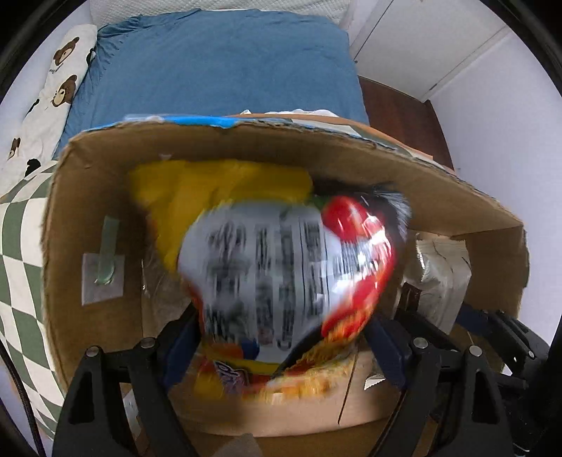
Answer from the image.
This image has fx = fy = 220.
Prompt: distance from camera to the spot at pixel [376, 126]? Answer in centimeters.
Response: 121.1 cm.

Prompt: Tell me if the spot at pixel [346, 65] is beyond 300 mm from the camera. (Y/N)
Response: Y.

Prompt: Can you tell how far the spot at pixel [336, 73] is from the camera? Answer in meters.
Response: 0.602 m.

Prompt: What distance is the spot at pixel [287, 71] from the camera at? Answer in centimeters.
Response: 55.5 cm.

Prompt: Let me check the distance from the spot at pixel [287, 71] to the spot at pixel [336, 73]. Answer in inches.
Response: 7.7 in.

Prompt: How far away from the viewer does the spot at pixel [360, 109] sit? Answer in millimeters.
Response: 597 mm.

